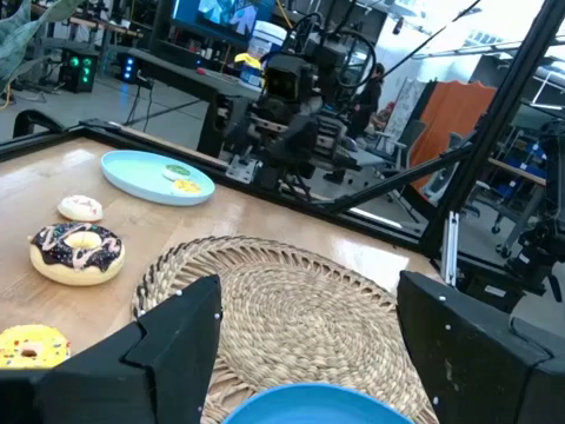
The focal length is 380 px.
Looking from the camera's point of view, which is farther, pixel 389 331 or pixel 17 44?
pixel 389 331

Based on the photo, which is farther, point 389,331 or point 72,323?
point 389,331

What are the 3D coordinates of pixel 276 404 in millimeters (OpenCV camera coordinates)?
(-5, 134, 263)

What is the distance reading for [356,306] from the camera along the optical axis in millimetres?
482

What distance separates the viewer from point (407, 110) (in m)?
4.008

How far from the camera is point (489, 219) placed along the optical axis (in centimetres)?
418.5

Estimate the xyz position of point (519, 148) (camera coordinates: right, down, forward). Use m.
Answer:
(2.570, -0.683, 4.187)

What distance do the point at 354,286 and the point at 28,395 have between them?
20.61 inches

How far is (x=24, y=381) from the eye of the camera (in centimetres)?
3.4

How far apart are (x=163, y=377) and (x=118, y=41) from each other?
193.31 inches

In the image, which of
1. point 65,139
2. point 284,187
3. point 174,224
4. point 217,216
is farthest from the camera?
point 284,187

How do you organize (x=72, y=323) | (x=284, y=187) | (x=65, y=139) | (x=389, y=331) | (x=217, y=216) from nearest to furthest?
1. (x=72, y=323)
2. (x=389, y=331)
3. (x=217, y=216)
4. (x=65, y=139)
5. (x=284, y=187)

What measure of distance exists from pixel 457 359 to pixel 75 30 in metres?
4.758

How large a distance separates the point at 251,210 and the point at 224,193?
0.222ft

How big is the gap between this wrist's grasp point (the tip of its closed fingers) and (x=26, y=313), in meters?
0.289

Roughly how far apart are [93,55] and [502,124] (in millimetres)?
4227

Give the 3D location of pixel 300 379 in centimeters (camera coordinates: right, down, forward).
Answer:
(1.6, 14.6, 32.9)

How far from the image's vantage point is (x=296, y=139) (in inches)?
18.82

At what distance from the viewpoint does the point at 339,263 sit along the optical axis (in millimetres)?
610

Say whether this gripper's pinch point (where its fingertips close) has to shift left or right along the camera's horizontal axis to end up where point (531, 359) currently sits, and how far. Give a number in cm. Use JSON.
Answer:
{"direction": "right", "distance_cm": 3.2}

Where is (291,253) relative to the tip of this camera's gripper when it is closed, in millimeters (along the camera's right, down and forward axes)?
(6, 41, 457)

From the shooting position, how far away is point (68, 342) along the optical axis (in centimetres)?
26.7

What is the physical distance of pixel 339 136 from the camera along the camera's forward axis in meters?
0.483

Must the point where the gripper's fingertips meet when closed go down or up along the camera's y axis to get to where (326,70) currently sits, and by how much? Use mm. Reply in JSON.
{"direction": "up", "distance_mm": 215}

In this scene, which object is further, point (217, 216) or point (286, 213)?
point (286, 213)

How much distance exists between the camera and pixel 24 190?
0.461m

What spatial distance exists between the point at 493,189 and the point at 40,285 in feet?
15.555
